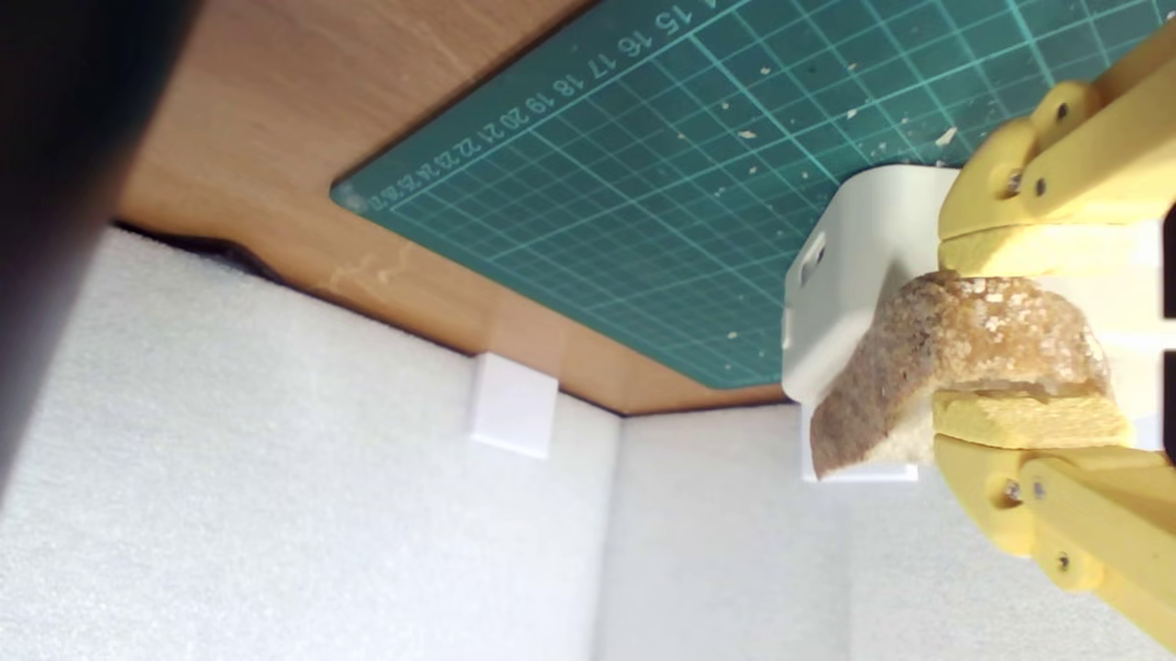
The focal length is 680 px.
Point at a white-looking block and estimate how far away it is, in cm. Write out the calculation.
Position in the image: (512, 405)
Opposite edges: (506, 449), (518, 363)
Span in the image = √((518 − 506)² + (449 − 363)²) = 87 px
Actual span ≈ 6.3 cm
Depth = focal length × actual span / span in the image = 680 × 6.3 / 87 = 49.2 cm
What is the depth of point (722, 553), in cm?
48.3
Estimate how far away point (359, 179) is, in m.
0.287
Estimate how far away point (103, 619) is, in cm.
32.5
